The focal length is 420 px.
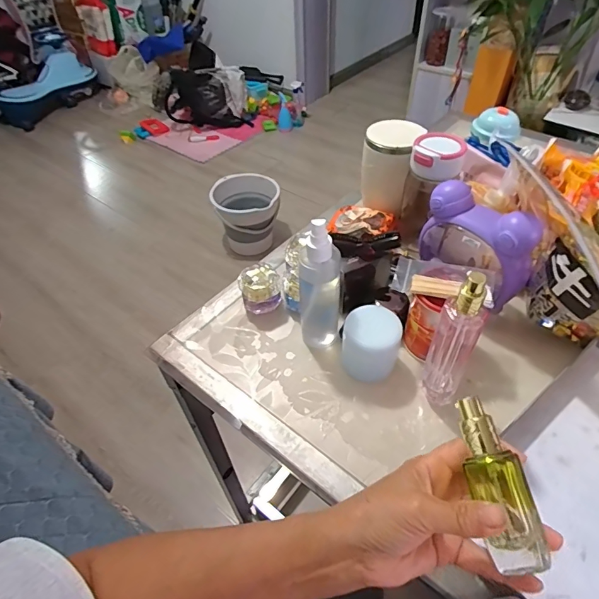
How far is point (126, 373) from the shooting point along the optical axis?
1267 mm

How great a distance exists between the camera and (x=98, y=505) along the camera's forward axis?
637mm

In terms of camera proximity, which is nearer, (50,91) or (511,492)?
(511,492)

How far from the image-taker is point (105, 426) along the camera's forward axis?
1.148 metres

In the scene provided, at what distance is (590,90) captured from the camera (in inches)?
64.08

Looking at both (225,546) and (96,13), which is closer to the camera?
(225,546)

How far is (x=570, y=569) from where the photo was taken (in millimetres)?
354

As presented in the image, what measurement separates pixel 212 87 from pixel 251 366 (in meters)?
2.076

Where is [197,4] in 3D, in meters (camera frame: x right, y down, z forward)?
(-0.569, -1.648, 2.356)

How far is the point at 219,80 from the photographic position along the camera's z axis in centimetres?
205.5

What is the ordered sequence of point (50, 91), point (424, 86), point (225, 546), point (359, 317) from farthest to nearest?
point (50, 91) > point (424, 86) > point (359, 317) > point (225, 546)

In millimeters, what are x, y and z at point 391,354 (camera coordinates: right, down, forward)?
(102, 60, 467)

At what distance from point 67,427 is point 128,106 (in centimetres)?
194.4

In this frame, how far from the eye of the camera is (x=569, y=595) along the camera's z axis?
0.342m

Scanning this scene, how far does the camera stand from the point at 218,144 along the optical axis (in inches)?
89.02

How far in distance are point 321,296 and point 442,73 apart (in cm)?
166.7

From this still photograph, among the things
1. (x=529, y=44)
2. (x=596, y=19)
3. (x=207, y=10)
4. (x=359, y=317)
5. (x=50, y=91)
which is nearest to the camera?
(x=359, y=317)

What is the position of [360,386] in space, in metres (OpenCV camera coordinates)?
(0.070, 0.100, 0.485)

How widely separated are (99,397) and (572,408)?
3.740ft

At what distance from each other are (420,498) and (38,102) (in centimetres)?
244.1

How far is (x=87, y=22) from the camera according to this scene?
216.9cm

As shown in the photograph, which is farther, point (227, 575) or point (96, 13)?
point (96, 13)

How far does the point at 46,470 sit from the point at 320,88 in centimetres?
250.0
